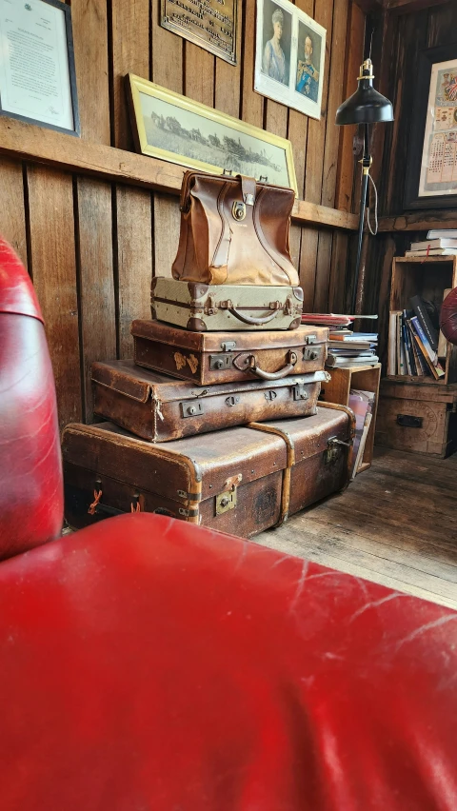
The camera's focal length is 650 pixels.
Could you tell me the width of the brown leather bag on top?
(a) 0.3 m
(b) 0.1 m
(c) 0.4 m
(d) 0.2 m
c
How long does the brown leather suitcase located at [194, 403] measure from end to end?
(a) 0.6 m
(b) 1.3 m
a
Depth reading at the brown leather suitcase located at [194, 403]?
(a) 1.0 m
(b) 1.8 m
b
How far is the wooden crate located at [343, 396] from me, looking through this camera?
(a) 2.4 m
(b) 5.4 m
a
